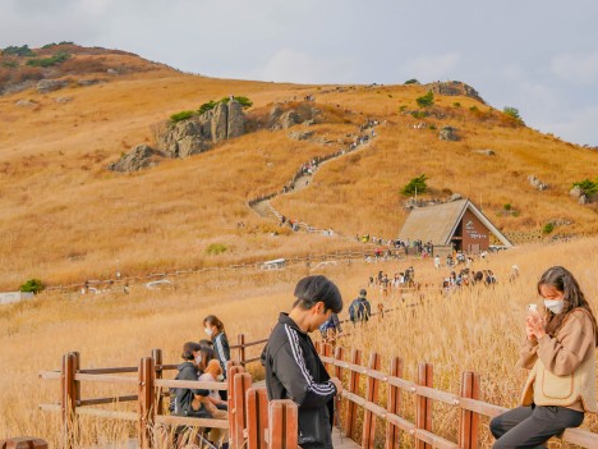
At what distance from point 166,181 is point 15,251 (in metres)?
20.5

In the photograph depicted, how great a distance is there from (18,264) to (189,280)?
55.4ft

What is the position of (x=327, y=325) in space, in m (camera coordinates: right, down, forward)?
(0.57, 1.97, 13.23)

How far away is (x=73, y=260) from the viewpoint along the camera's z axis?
51108 millimetres

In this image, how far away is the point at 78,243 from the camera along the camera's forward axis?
179 feet

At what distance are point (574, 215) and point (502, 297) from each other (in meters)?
59.3

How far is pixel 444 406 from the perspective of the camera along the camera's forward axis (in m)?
6.99

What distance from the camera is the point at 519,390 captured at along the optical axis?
6.02m

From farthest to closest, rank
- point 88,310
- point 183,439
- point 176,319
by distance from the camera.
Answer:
1. point 88,310
2. point 176,319
3. point 183,439

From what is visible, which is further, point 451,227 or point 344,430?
point 451,227

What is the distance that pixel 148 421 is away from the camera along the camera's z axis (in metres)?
7.59

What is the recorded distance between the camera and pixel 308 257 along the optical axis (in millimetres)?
45426

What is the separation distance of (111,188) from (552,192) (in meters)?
46.8

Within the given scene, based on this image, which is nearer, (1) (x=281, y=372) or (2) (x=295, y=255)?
(1) (x=281, y=372)

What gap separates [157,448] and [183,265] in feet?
134

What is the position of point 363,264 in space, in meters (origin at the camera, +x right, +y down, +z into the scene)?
(3.99, 2.46, 41.74)

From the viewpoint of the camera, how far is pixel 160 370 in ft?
31.3

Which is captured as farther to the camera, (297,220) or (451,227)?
(297,220)

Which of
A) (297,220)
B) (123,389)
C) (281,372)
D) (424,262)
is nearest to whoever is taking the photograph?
(281,372)

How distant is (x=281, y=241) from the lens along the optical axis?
5081 cm

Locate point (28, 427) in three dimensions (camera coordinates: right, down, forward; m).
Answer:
(-2.88, 2.20, 7.59)

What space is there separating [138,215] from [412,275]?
37.5m

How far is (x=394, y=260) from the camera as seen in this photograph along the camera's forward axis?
43.2 m
